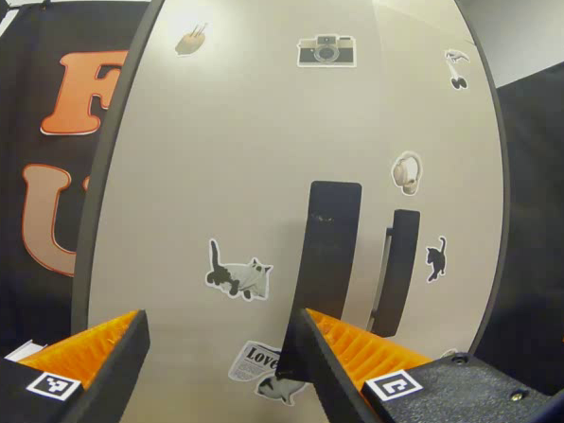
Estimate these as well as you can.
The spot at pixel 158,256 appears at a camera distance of twenty-five centimetres.
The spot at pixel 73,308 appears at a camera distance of twenty-four centimetres.
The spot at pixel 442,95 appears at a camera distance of thirty-four centimetres.
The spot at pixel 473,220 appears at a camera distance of thirty-three centimetres.
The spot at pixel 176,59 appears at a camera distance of twenty-six centimetres.
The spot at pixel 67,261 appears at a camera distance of sixty-three centimetres.
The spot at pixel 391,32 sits thirty-four centimetres from the camera.
